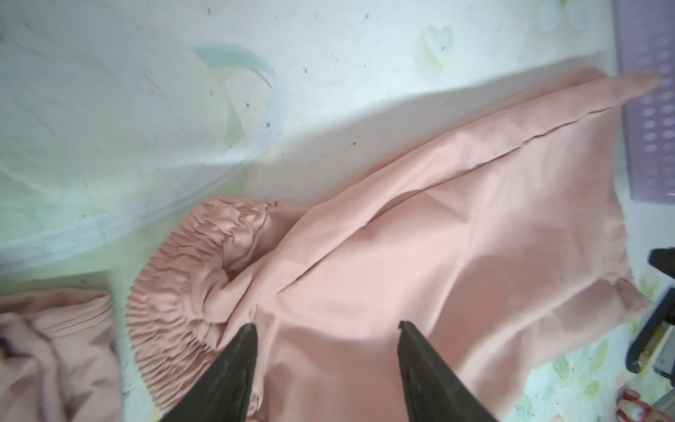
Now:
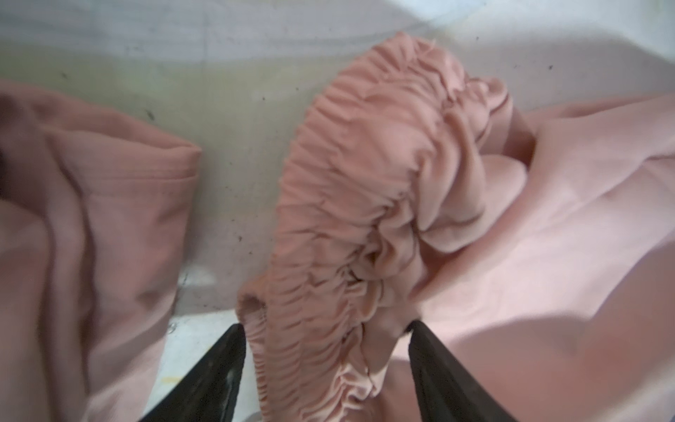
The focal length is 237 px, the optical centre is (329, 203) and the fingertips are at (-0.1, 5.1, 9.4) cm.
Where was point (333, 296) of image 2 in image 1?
[188, 360]
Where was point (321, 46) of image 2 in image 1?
[172, 207]
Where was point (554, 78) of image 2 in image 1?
[361, 148]
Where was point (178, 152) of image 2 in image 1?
[95, 302]
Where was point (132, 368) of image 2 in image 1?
out of view
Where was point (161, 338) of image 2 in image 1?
[118, 402]
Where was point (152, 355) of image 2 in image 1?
[114, 414]
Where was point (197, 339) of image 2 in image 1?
[143, 398]
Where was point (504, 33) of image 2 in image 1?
[304, 142]
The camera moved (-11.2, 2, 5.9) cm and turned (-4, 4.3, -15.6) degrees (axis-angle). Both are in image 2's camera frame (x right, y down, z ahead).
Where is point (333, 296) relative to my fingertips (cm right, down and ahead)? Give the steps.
Same point in image 1: (188, 360)
Lens distortion: small
Corrected for the turn = (188, 360) rotated by (4, -4.3, 15.6) degrees = (133, 299)
Parallax in x = 133 - 333 = -200 px
Pixels from centre = 133 - 329 = -196 px
Depth = (focal length · move right - pixels from centre · move ahead) / parallax = (237 · (-11.2) - (-196) · 5.9) / (-200) = (-2654.4 - (-1156.4)) / (-200) = -1498 / (-200) = 7.5 cm
Right of the camera ≈ 0.1 cm
Down from the camera ≈ 2.7 cm
Offset = (right, down, depth) - fingertips = (0.1, 2.7, 7.5) - (-0.1, 5.1, 9.4) = (0.2, -2.4, -1.9) cm
Between the fingers? no
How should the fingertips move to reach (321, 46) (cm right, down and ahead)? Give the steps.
Same point in image 1: (172, 207)
Lens distortion: small
Corrected for the turn = (172, 207) rotated by (4, -4.3, 15.6) degrees = (151, 143)
Parallax in x = 151 - 321 = -170 px
Pixels from centre = 151 - 329 = -178 px
Depth = (focal length · move right - pixels from centre · move ahead) / parallax = (237 · (-11.2) - (-178) · 5.9) / (-170) = (-2654.4 - (-1050.2)) / (-170) = -1604.2 / (-170) = 9.4 cm
Right of the camera ≈ -0.3 cm
Down from the camera ≈ -5.8 cm
Offset = (right, down, depth) - fingertips = (-0.3, -5.8, 9.4) - (-0.1, 5.1, 9.4) = (-0.2, -10.9, 0.0) cm
Between the fingers? no
